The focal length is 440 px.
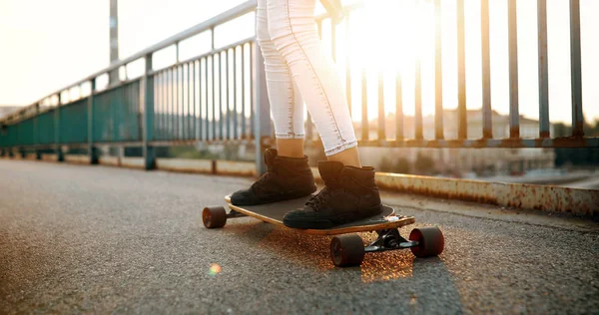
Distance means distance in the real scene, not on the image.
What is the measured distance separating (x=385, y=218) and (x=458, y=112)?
1.22 metres

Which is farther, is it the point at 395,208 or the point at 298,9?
the point at 395,208

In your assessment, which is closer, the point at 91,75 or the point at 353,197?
the point at 353,197

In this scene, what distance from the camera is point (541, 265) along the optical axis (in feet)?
3.59

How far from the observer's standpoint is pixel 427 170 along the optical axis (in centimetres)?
6462

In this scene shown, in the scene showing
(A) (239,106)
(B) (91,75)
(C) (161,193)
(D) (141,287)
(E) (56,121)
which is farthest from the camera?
(E) (56,121)

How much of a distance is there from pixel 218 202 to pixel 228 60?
6.88ft

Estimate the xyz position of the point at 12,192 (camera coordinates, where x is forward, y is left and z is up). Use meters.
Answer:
(3.10, 2.00, -0.25)

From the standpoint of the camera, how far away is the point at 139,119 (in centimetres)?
602

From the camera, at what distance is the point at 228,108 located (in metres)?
4.21

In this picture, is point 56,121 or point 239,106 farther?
point 56,121

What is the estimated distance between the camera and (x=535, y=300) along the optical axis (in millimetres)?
854

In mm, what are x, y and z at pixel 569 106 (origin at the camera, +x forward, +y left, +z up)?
(1789, -1086, 207)

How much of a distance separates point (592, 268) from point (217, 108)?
377 centimetres

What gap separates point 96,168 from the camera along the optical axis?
20.8ft

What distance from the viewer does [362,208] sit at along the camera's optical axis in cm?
126

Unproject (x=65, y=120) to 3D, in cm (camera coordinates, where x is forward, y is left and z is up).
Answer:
(946, 498, 80)

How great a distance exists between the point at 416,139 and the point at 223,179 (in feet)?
6.33

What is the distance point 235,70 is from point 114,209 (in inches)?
84.4

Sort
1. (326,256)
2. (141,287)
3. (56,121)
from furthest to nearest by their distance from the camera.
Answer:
(56,121), (326,256), (141,287)

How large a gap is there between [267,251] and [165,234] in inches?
18.8

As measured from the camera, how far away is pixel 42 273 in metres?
1.12

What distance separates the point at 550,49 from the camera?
6.04 feet
